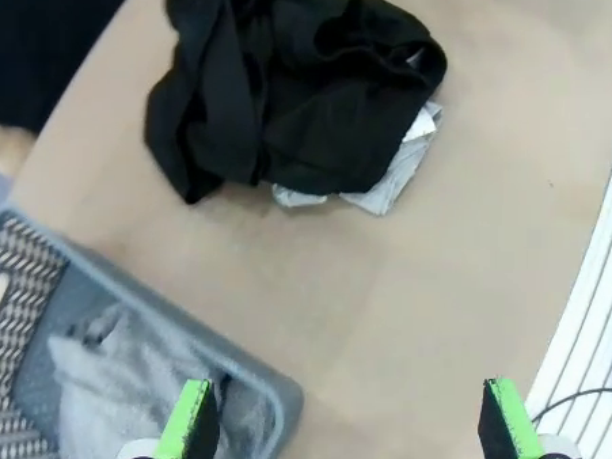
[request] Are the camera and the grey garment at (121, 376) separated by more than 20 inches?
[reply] No.
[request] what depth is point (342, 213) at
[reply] 17.5 inches.
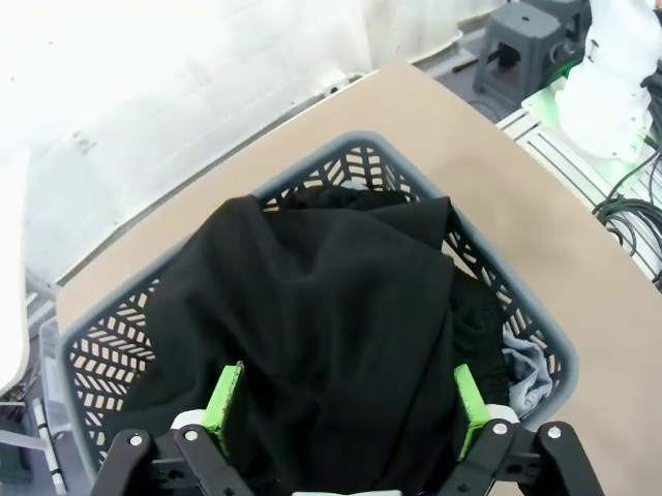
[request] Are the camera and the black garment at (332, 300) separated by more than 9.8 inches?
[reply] No.
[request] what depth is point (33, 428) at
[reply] 49.4 inches.
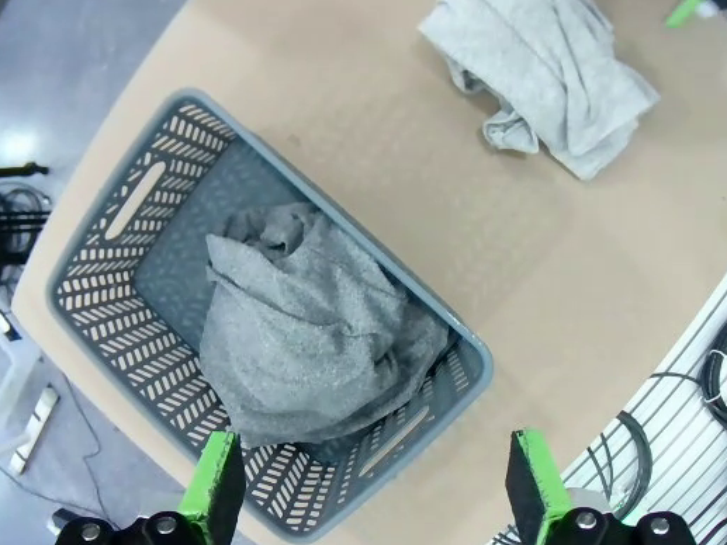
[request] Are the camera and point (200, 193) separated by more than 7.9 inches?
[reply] Yes.
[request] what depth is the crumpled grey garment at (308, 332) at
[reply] 15.1 inches.
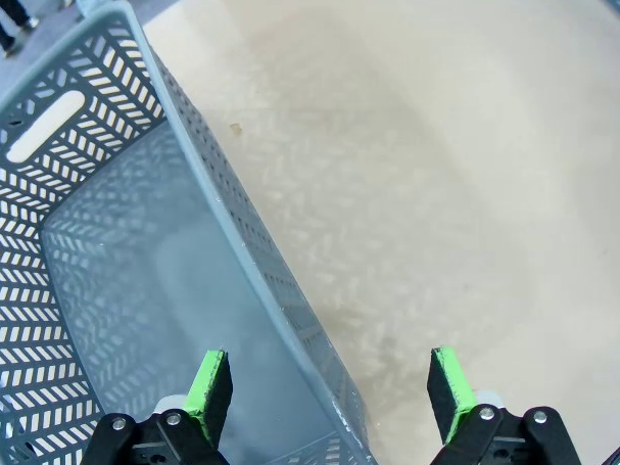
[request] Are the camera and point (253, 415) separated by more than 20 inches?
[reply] No.
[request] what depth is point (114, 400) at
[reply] 10.1 inches.
